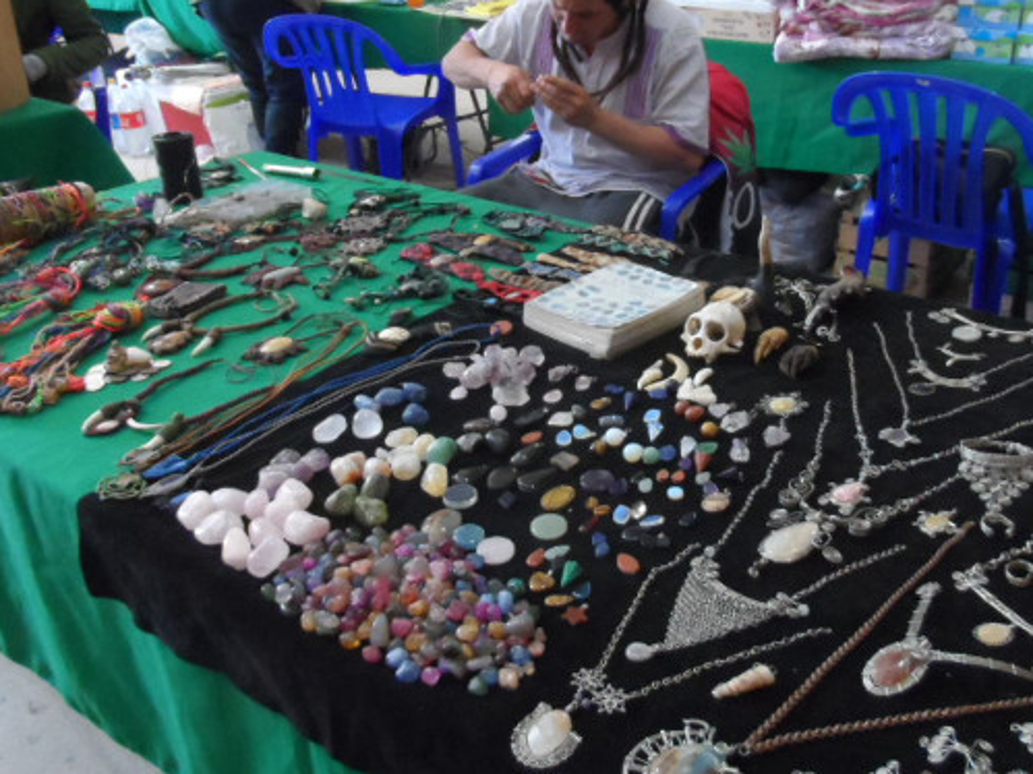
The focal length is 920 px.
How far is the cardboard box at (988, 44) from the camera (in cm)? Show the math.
Endpoints: (957, 41), (1015, 46)
Physical size ≈ 18.7 cm
Size in the image = √((1015 − 957)² + (46 − 41)²) = 58 px
Distance = focal length × physical size / size in the image = 920 × 18.7 / 58 = 296.6 cm
